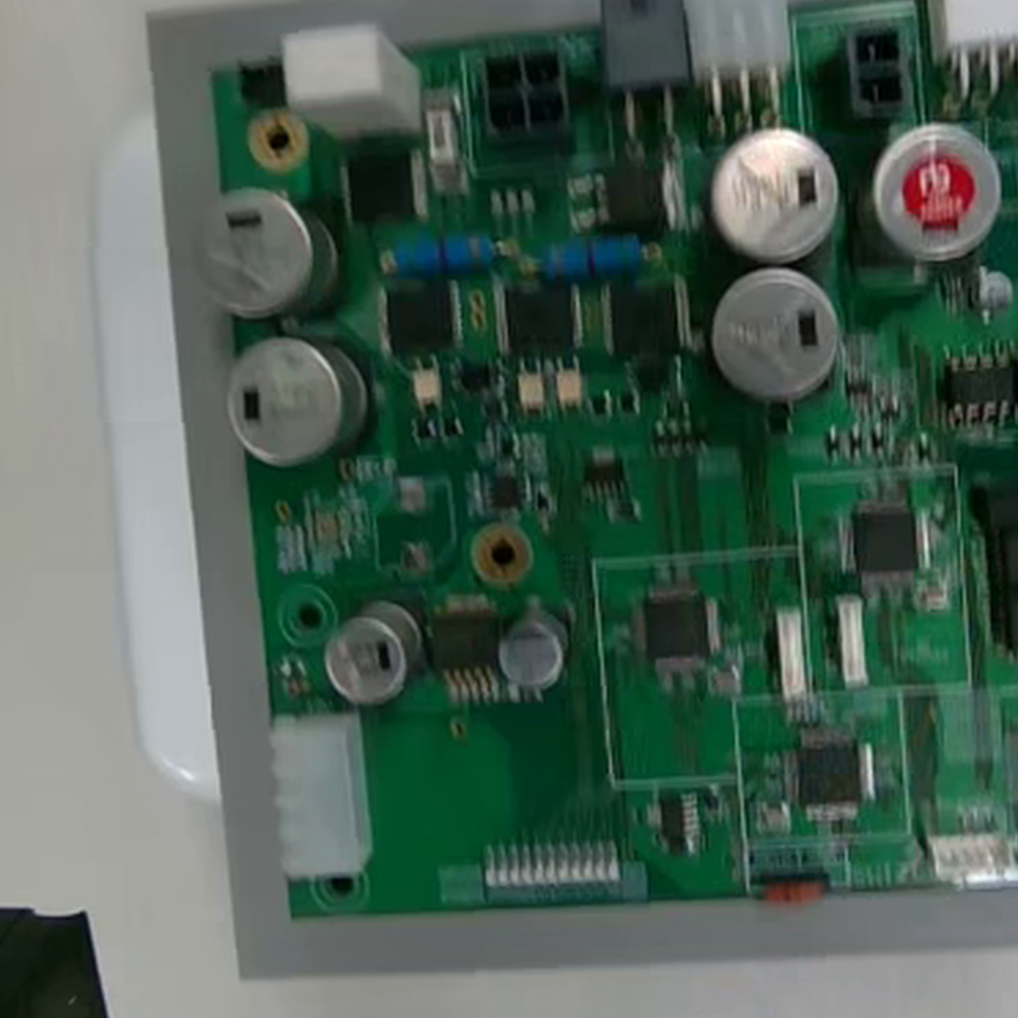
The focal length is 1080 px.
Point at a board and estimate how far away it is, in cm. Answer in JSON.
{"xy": [1016, 561], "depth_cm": 16.3}
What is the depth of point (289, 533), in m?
0.175
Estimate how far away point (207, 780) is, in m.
0.219
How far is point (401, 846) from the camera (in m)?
0.177
